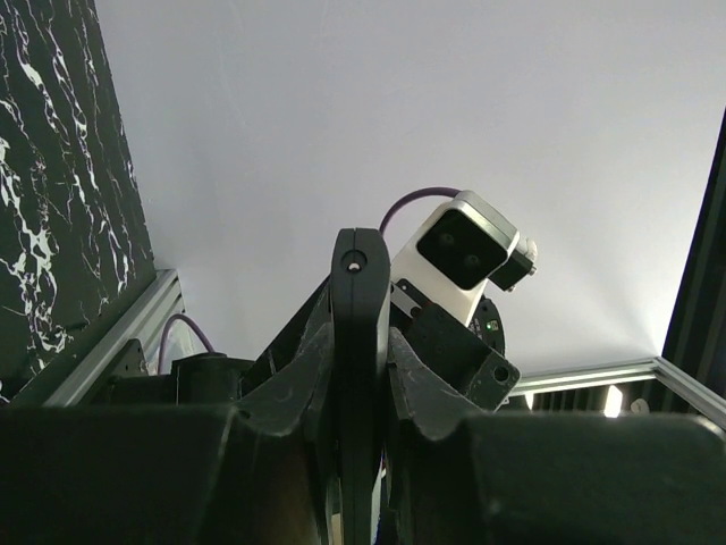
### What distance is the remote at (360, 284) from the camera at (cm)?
10.2 cm

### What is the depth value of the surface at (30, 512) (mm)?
29 mm

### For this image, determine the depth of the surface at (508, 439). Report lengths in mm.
35 mm

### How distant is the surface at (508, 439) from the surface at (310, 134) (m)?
0.689 m

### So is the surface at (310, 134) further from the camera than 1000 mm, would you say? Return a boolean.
false

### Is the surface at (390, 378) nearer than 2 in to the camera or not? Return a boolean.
false

